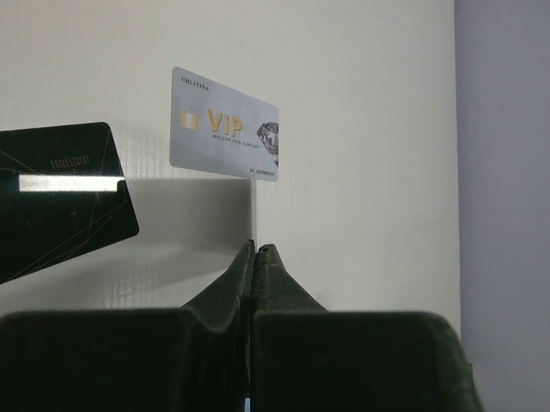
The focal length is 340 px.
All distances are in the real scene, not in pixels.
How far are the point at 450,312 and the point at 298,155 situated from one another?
48.2 cm

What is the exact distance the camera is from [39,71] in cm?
13.2

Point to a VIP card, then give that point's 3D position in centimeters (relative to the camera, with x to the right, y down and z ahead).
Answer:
(225,126), at (-3.1, -5.1, 20.5)

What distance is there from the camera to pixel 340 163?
0.31 m

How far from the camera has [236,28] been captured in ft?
0.70

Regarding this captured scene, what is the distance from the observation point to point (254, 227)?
0.22m

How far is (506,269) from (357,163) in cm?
45.9

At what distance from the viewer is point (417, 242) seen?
45.8 cm

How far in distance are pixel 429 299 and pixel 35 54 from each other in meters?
0.52

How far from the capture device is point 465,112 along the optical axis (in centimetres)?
64.4

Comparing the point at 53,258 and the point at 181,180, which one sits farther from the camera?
the point at 181,180

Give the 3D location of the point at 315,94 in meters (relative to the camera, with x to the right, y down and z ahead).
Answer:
(0.032, -0.096, 0.279)

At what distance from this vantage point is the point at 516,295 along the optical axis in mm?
593

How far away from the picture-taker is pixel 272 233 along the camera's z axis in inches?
9.25

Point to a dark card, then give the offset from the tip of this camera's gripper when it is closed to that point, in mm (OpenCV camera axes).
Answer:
[60, 202], offset (-83, -22, -12)

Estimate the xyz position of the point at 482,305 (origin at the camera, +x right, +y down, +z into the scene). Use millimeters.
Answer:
(386, 179, 627)

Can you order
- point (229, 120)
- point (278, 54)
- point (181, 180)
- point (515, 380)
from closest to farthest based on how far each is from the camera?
point (181, 180) → point (229, 120) → point (278, 54) → point (515, 380)

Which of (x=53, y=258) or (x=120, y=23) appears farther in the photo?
(x=120, y=23)

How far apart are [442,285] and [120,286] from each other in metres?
0.52
